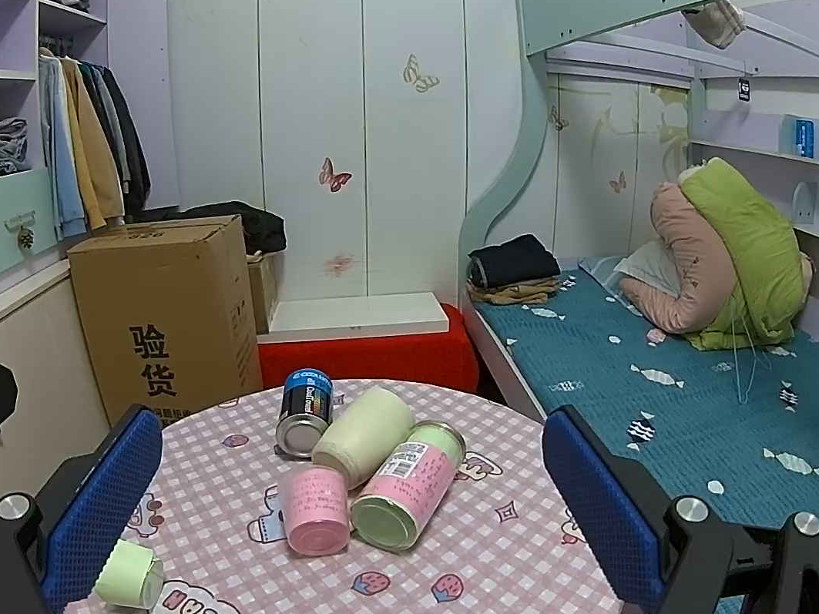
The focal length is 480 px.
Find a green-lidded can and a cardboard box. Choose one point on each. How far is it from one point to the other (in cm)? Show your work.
Green-lidded can: pixel (401, 496), depth ~ 37.5 cm
Cardboard box: pixel (260, 263), depth ~ 158.1 cm
Gap across the image ~ 41.0 cm
Depth gap = 158.1 - 37.5 = 120.6 cm
Total distance = sqrt(gap across the image**2 + depth gap**2) = sqrt(41.0**2 + 120.6**2) = 127.4 cm
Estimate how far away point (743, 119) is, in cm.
135.8
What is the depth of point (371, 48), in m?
1.64
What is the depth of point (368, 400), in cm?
50.9
